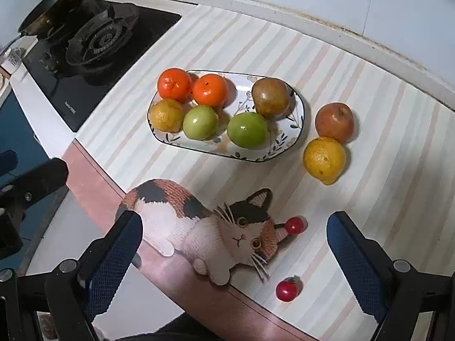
**If I nudge the yellow citrus at pixel <165, 115> away from the lemon at pixel <324, 159>, which way does it travel in the photo, right or left?**
Left

**Consider two statements: the yellow citrus at pixel <165, 115> is to the right of the reddish-brown fruit at pixel <334, 121>, and the yellow citrus at pixel <165, 115> is to the left of the reddish-brown fruit at pixel <334, 121>. Which statement holds, the first claim or the second claim?**
The second claim

**In standard image coordinates, is the x value of the reddish-brown fruit at pixel <334, 121> less than half the image width?**
No

**Is the horizontal gap from the lemon at pixel <324, 159> to the right edge bigger than half the image width?**
No

